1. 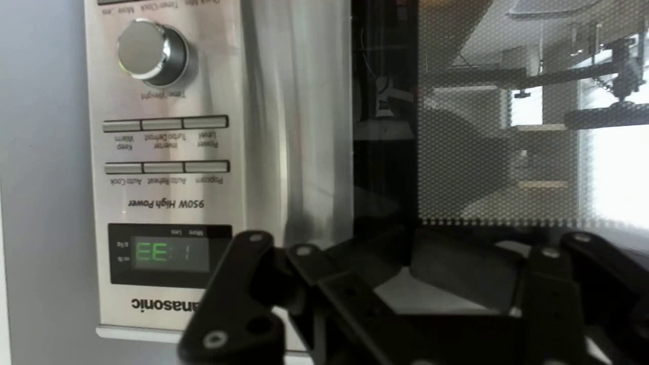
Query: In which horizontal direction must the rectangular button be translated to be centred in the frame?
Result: right
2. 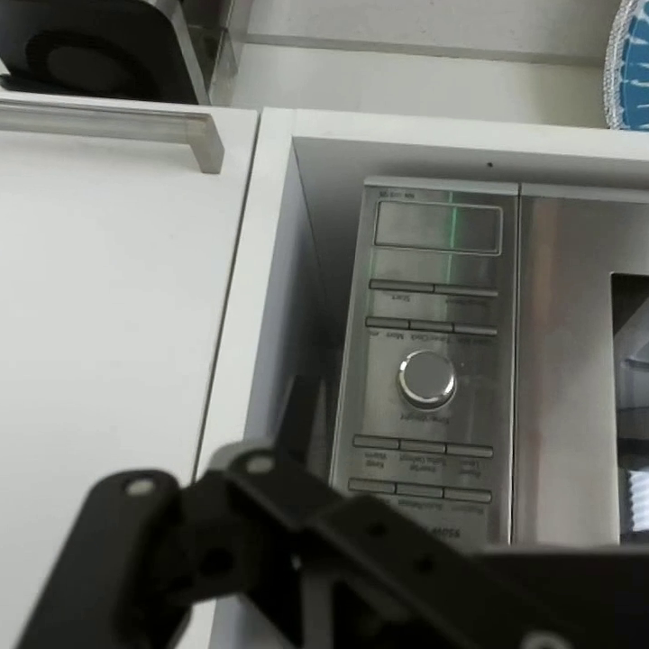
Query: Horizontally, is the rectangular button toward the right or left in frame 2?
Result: right
